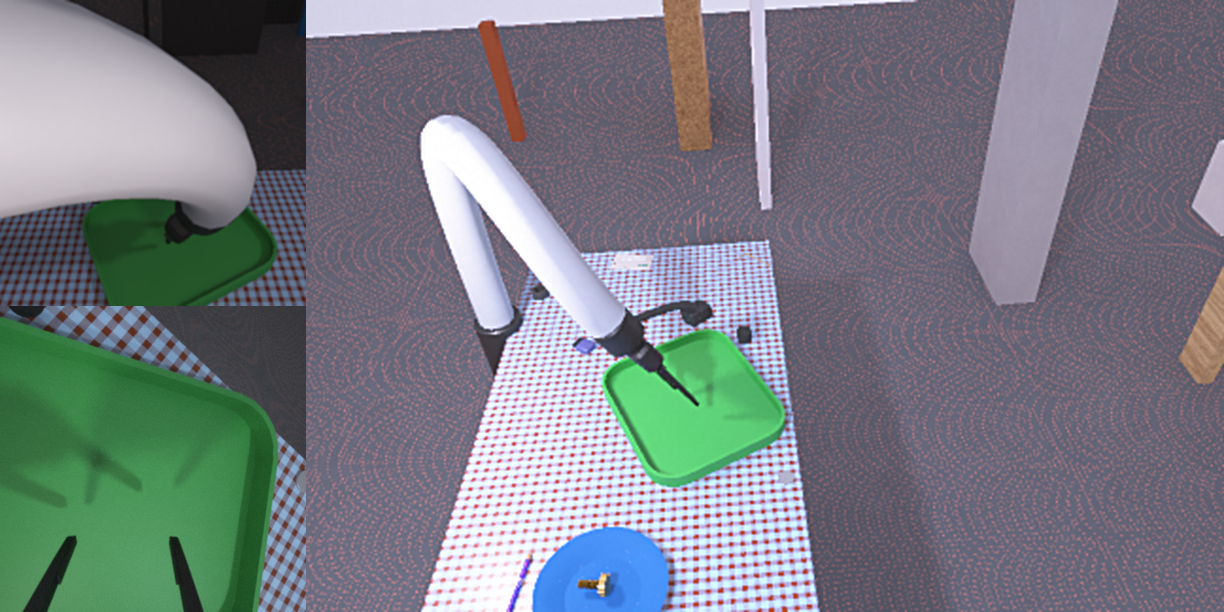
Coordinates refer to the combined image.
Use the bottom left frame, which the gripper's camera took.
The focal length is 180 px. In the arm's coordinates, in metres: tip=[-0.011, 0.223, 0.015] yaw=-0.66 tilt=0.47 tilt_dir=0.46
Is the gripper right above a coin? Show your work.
Coin: at (305, 481)
Spot straight below the gripper: (118, 523)
Error right in the image ~ 0.209 m
Error up in the image ~ 0.033 m
Image right, in the arm's axes = (cos(yaw), sin(yaw)) = (cos(-0.66), sin(-0.66)) = (0.790, -0.613)
Image up, in the arm's axes = (-sin(yaw), cos(yaw)) = (0.613, 0.790)
Move = error right * image right + error up * image up = 0.209 * (0.790, -0.613) + 0.033 * (0.613, 0.790) = (0.185, -0.102) m
New position = tip + move = (-0.011, 0.223) + (0.185, -0.102) = (0.174, 0.121) m
Distance to move = sqrt(0.185**2 + (-0.102)**2) = 0.211 m
Lined up (within 0.02 m)? 0.211 >= 0.02, so no
